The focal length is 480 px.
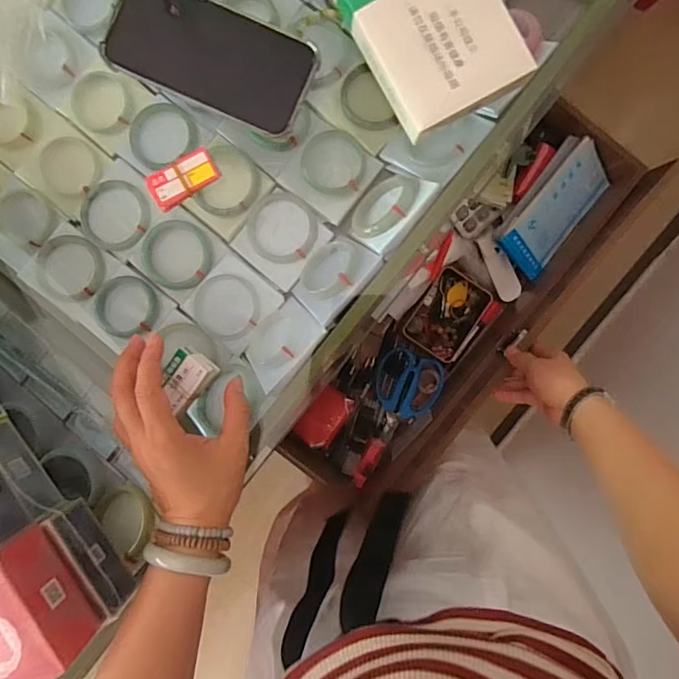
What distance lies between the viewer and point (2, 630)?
0.313 meters

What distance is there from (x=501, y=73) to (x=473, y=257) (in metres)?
0.340

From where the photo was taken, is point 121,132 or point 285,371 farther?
point 121,132

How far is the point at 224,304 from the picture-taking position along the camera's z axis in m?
0.476

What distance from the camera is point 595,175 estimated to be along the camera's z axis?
0.652 m

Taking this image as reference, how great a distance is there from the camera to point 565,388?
0.501m

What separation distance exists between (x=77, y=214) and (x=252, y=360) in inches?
9.54

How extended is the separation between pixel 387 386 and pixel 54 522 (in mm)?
461

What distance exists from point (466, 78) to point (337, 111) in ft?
0.510

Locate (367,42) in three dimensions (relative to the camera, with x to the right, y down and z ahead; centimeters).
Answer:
(2.1, -22.2, 35.3)

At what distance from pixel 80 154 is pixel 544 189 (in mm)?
560

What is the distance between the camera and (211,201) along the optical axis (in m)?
0.481

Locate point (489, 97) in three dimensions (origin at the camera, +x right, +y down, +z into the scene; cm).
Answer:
(11.3, -18.2, 35.7)

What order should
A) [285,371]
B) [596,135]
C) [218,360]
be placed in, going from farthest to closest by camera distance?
[596,135] > [218,360] > [285,371]

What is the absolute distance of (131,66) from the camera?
1.214ft

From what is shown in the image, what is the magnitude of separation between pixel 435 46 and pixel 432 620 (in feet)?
1.430

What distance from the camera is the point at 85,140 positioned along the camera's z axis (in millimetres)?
493

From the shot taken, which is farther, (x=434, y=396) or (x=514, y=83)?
(x=434, y=396)

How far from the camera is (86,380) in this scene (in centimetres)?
49.5

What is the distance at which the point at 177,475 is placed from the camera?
35.0 centimetres

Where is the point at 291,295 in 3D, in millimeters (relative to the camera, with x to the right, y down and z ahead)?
(-48, -45, 481)

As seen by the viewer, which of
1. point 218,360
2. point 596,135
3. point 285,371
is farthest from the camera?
point 596,135

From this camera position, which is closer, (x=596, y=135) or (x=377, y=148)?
(x=377, y=148)
